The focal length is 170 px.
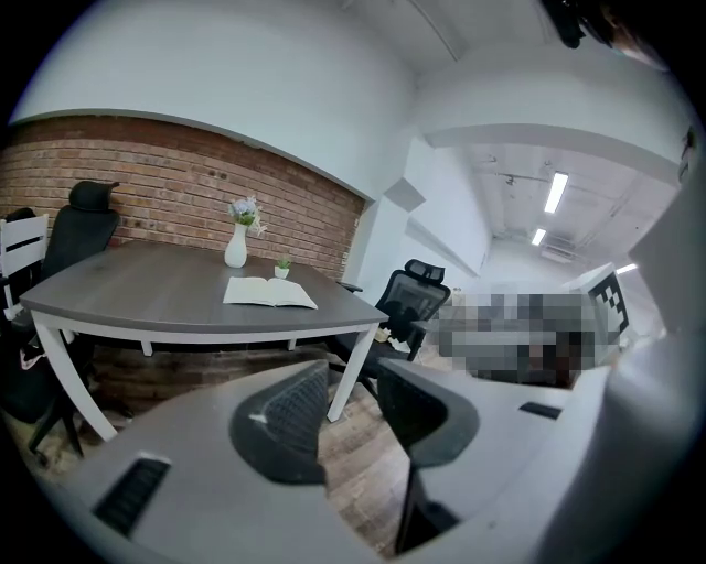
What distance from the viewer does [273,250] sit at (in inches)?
42.67

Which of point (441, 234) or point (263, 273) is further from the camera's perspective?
point (441, 234)

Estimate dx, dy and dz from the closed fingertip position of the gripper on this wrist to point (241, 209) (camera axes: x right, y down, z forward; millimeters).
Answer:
(-478, -353, 470)

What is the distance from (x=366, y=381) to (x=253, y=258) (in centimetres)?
114.1

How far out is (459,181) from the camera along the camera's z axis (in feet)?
7.424

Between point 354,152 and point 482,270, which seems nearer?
point 354,152

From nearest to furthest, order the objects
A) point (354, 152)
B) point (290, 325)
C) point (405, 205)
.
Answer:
point (290, 325) < point (354, 152) < point (405, 205)

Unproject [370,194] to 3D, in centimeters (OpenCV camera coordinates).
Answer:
(12.7, -72.9, 128.4)

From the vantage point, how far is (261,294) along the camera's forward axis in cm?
51.0

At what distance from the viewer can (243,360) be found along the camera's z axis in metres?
1.044

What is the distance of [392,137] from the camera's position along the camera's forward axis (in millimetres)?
1206

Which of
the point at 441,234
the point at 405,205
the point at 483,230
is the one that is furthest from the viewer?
the point at 483,230

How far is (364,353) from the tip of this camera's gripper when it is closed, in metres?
0.684

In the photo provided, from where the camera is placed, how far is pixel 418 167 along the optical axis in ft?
3.989

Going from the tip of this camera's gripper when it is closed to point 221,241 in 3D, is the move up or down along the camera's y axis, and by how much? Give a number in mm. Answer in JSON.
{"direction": "up", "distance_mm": 302}

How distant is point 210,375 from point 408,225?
2.402 m

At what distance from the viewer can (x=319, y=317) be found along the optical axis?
528mm

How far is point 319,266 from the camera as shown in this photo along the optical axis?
1365 mm

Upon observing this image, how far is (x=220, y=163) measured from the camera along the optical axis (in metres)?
0.686

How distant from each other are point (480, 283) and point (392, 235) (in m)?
4.530

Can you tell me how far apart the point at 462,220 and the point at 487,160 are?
1240mm

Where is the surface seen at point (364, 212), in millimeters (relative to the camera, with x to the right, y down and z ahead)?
(88, -628, 1422)

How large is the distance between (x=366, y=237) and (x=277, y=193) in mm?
766

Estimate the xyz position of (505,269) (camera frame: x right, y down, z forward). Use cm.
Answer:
(442.4, -37.4, 389.5)

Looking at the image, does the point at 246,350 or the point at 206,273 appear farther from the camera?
the point at 246,350

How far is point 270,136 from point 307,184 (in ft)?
1.353

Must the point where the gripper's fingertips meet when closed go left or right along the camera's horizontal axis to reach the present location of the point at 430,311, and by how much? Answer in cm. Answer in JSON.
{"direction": "right", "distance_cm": 57.0}
